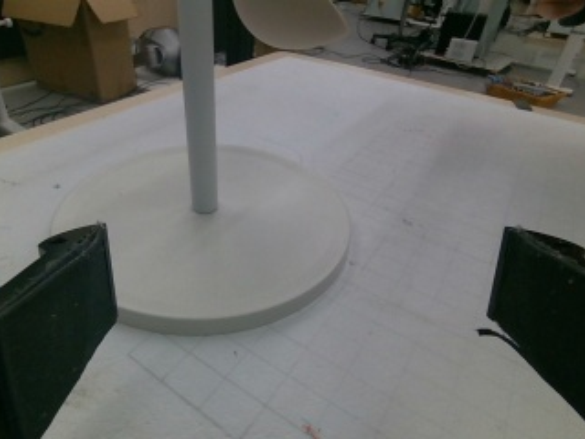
Has pixel 553,299 got more than 3.9 cm of space between it and the camera? True or false?
True.
Is the gap between the camera and pixel 368,183 smaller than 60 cm? True or false?
True.
What depth would a depth sensor at the camera report for pixel 152,335?
19.9 cm.
Depth reading at pixel 470,291?
26.3 cm.
What's the camera depth reading for pixel 476,22?
304.9 cm.
